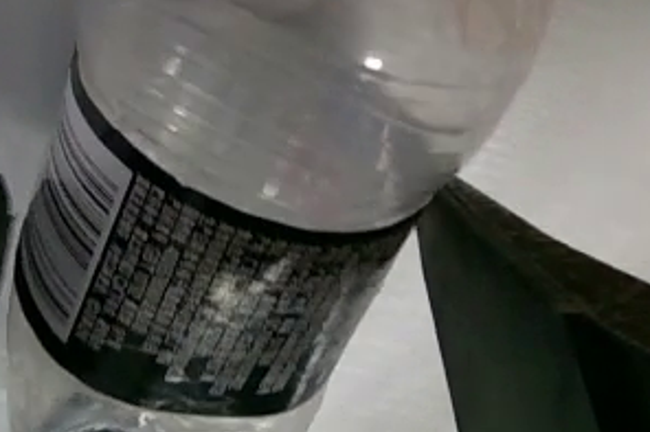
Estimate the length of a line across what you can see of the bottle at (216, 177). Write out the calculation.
Real span ≈ 5.3 cm
Edges: (55, 132), (409, 231)
Span in pixels = √((409 - 55)² + (231 - 132)²) = 368 px
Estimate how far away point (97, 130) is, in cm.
11.8
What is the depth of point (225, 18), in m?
0.11
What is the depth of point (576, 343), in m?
0.08
